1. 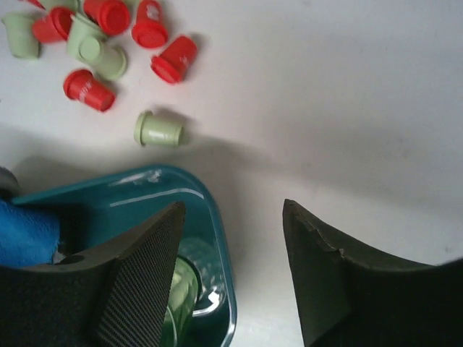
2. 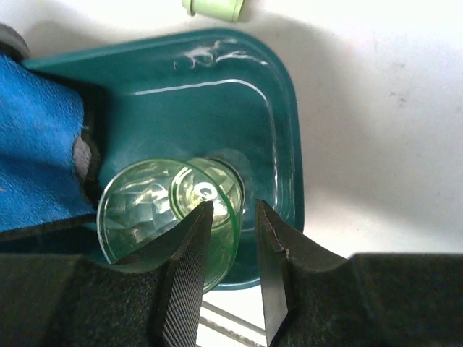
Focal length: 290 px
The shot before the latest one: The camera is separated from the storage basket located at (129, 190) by 27 centimeters.
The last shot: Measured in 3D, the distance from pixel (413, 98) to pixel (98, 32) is 26 centimeters.
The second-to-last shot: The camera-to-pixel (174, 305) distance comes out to 21 centimeters.
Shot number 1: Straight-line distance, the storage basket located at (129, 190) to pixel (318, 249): 23 centimeters.
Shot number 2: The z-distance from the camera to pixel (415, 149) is 21 centimeters.
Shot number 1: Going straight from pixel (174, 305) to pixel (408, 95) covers 27 centimeters.
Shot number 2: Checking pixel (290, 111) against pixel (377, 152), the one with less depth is pixel (290, 111).
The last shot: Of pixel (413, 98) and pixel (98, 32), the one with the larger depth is pixel (98, 32).
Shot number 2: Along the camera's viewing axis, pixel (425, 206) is 22 centimeters out.
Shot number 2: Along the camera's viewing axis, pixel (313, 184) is 23 centimeters out.
